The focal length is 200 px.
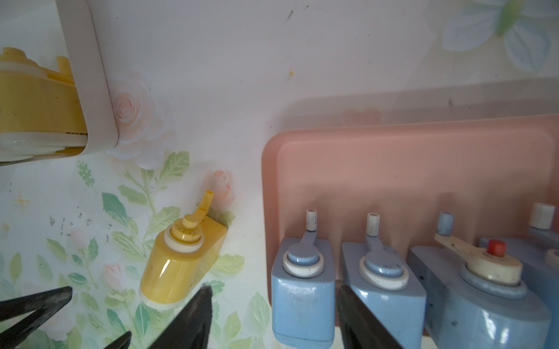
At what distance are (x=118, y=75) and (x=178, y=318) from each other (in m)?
0.29

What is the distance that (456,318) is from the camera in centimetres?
14.3

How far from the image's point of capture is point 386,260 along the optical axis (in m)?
0.16

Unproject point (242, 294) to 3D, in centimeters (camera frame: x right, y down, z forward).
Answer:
(-4.2, 14.0, 26.1)

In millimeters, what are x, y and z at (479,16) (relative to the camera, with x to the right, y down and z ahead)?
(178, -134, 170)

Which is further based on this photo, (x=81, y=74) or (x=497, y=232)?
(x=81, y=74)

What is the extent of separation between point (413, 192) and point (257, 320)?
241 millimetres

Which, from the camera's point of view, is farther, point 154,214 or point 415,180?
point 154,214

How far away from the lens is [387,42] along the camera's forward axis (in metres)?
0.18

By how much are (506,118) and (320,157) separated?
0.507ft

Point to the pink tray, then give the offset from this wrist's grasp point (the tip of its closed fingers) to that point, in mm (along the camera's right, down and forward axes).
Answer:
(392,157), offset (120, -74, 103)

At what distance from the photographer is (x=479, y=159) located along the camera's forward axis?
185 mm

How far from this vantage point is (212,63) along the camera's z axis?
8.61 inches

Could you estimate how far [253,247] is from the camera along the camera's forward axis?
0.811 ft

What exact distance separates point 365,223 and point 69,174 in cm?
40.3

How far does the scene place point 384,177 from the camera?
0.20 m

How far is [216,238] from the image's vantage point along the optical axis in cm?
21.9
